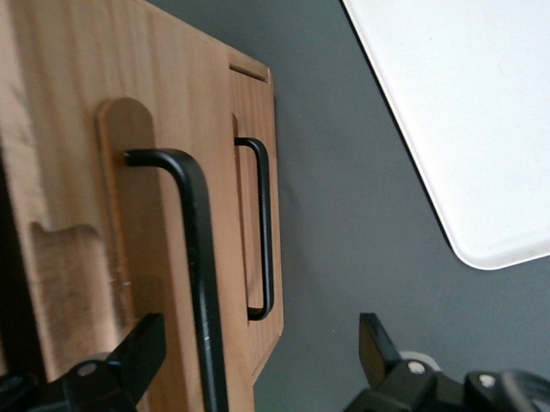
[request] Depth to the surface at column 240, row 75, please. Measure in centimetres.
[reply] The depth is 30.1 cm.
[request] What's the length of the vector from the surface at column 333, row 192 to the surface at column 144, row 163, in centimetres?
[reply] About 27.4 cm.
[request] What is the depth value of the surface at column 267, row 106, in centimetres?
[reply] 37.3 cm, roughly.
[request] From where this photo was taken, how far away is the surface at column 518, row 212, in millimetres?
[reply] Close to 338 mm.
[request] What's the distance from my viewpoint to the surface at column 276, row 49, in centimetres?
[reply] Estimated at 38.3 cm.
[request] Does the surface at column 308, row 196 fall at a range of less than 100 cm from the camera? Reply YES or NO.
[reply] YES
